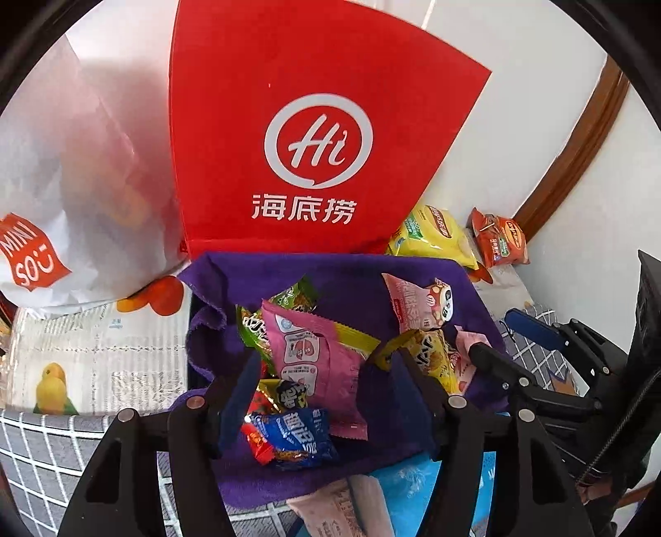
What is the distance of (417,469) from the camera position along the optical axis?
13.6 cm

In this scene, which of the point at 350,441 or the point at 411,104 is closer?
the point at 411,104

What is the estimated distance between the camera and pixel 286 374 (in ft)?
0.52

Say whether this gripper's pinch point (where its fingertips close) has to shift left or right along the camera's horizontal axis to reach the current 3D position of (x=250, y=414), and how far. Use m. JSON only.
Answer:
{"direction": "left", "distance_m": 0.049}

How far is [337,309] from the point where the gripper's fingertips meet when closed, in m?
0.14

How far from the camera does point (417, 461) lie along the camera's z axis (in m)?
0.14

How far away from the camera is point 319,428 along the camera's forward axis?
0.14 m

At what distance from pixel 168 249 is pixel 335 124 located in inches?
7.96

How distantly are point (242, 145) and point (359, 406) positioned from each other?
23.3cm

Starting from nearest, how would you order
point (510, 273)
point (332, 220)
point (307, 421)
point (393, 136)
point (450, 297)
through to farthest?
point (307, 421)
point (393, 136)
point (332, 220)
point (450, 297)
point (510, 273)

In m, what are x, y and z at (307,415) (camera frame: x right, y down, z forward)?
(-0.011, 0.079, 0.141)

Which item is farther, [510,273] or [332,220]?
[510,273]

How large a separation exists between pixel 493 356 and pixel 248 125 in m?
0.23

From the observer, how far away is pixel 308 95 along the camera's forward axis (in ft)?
0.44

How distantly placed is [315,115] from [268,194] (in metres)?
0.08

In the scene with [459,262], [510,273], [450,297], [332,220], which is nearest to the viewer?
[332,220]

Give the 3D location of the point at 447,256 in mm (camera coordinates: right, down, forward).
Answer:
(177, -44, 340)

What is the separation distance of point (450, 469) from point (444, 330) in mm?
258

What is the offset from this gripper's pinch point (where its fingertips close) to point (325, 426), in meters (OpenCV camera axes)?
(0.000, 0.053, 0.012)

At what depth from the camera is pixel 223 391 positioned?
0.08 m

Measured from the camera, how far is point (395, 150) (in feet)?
0.60

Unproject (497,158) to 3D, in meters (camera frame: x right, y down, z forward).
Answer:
(0.310, -0.231, 0.338)

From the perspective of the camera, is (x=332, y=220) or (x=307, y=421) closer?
(x=307, y=421)

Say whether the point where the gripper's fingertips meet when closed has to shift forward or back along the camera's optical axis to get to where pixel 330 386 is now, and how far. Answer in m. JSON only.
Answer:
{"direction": "forward", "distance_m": 0.022}

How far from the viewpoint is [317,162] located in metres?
0.18

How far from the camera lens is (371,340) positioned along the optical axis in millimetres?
211

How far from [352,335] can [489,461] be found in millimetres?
169
